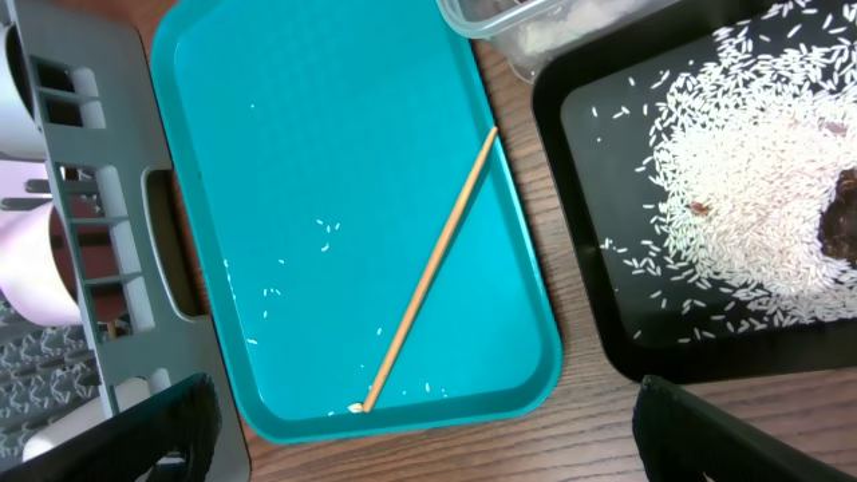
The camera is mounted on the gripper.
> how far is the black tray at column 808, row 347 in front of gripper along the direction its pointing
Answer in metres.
0.110
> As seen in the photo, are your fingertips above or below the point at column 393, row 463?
above
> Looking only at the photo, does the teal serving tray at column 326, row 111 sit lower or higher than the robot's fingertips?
higher
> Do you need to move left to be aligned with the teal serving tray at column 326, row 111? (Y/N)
Y
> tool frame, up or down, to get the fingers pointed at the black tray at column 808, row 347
down
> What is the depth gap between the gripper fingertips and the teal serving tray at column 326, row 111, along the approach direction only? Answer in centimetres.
29.0
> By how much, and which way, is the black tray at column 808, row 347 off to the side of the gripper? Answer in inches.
right: 7.8
